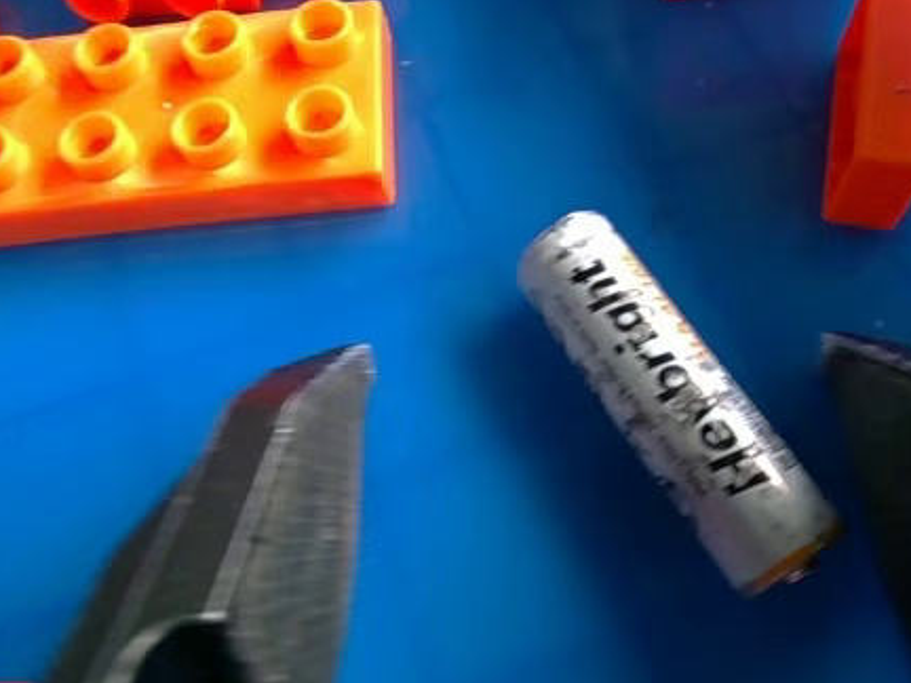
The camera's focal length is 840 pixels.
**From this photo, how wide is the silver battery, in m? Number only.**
0.013

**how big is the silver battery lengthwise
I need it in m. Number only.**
0.048

